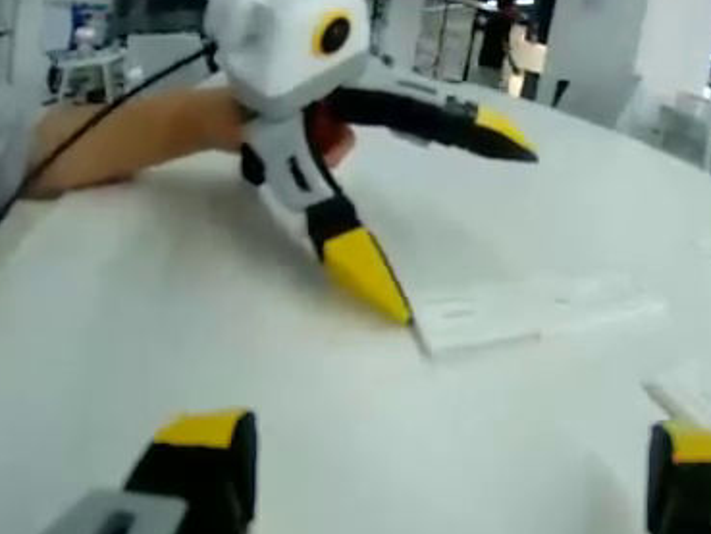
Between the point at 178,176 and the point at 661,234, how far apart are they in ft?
1.518

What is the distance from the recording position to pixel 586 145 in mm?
656

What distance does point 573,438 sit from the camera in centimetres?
12.9

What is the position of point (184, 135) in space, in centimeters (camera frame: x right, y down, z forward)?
(-13.0, -9.1, 27.1)

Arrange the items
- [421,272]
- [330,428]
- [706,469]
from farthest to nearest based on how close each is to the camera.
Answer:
[421,272] → [330,428] → [706,469]

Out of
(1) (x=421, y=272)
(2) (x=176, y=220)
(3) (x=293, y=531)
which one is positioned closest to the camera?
(3) (x=293, y=531)

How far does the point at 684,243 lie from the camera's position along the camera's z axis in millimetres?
296

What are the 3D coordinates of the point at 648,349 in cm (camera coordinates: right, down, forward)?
(14.9, 4.8, 17.0)

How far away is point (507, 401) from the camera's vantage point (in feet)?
0.485

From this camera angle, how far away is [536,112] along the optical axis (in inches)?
36.33

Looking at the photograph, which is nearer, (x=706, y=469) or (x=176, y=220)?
(x=706, y=469)

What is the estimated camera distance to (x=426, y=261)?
24.4cm

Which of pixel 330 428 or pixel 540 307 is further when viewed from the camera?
pixel 540 307

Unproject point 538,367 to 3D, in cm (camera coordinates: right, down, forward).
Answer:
(7.9, 4.7, 16.5)

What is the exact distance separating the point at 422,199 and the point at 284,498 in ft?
0.879

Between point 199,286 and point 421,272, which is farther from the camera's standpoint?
point 421,272

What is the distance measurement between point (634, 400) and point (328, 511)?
0.444 feet

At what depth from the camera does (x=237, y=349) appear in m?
0.168

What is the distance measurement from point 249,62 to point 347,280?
10.9 cm

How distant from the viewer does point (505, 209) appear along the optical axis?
330mm

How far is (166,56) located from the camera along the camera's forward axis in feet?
3.932

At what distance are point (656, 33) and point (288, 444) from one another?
2.256 meters

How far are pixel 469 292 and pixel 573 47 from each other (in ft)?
7.457
